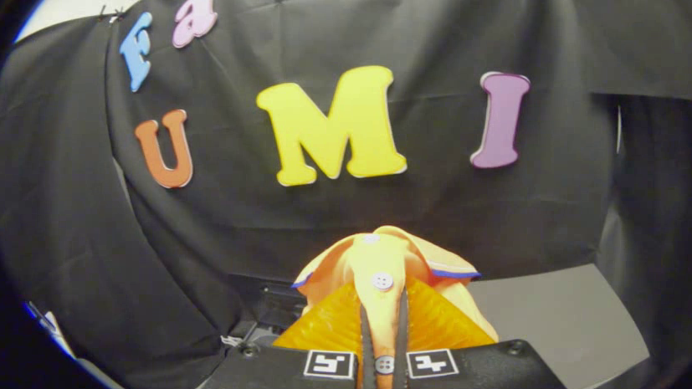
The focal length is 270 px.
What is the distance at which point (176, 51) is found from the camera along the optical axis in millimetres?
659

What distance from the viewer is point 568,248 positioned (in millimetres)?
605

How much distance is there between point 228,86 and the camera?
0.678 meters

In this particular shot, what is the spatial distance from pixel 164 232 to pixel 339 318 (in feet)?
4.031

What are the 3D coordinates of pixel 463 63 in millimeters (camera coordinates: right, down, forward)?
(276, -360, 531)

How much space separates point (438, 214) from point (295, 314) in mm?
495

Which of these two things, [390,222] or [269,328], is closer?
[269,328]

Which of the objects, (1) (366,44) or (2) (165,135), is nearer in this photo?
(1) (366,44)

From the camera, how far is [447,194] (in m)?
0.710

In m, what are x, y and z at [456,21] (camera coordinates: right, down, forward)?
(0.253, -0.482, 0.482)

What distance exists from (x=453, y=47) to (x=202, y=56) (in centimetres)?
74.2

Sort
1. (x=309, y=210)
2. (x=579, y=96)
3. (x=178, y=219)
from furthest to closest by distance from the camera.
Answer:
1. (x=178, y=219)
2. (x=309, y=210)
3. (x=579, y=96)

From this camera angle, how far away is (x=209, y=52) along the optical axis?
64.2 cm

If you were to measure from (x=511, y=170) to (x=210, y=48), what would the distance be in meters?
0.996

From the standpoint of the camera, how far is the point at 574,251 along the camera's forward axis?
59.1 cm

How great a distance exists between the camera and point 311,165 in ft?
2.348

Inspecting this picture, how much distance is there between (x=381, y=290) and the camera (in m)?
0.120
